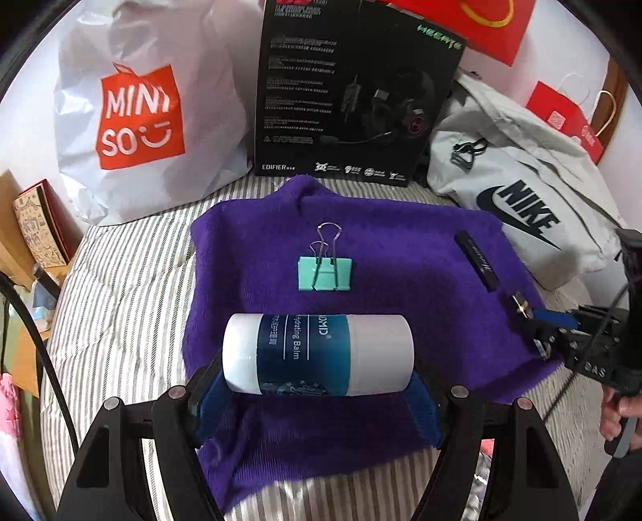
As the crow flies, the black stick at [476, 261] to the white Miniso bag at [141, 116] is 35 centimeters.
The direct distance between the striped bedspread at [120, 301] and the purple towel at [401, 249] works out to 28 centimeters.
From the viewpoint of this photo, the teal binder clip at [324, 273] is 20 centimeters away.
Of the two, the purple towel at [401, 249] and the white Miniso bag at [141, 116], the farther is the purple towel.
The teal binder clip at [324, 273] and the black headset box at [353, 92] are 19 centimeters apart.
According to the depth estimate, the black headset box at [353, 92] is 20 centimeters from the camera.
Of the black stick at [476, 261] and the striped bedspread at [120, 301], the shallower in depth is the striped bedspread.
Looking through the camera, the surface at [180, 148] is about 16 centimeters away.
